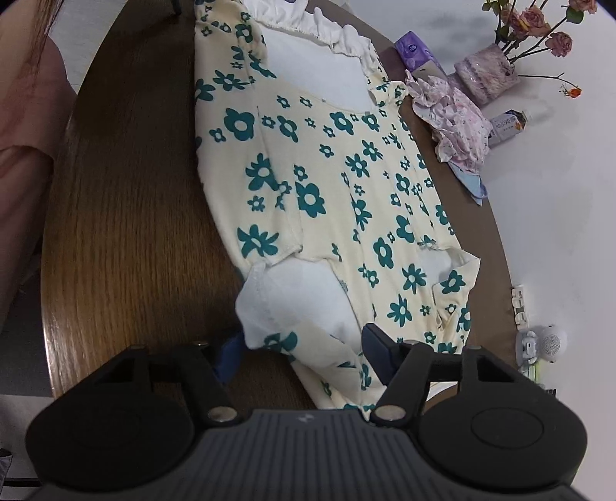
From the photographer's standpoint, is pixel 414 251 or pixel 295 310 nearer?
pixel 295 310

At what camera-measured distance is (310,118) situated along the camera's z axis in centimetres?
25.5

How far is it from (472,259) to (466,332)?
87mm

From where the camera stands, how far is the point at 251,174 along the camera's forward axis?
0.20 meters

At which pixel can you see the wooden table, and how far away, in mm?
(135,231), 142 mm

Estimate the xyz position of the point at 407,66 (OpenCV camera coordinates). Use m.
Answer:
(0.235, -0.457, 0.535)

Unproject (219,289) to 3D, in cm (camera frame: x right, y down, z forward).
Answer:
(-5.3, 1.8, 16.6)

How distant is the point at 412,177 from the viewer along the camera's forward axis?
1.124 ft

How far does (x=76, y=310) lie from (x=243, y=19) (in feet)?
0.98

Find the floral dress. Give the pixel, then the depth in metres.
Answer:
(347, 193), 0.252 metres

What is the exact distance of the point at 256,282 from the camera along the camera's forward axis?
16.1 centimetres

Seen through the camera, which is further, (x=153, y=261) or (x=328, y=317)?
(x=328, y=317)

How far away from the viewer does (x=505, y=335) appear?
468mm

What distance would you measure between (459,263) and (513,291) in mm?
405

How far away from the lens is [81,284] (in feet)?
0.38

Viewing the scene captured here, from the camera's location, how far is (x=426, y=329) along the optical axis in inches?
10.70

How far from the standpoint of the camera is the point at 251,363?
165 mm

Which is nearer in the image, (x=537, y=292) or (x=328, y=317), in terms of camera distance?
(x=328, y=317)

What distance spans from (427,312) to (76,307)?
0.959 feet
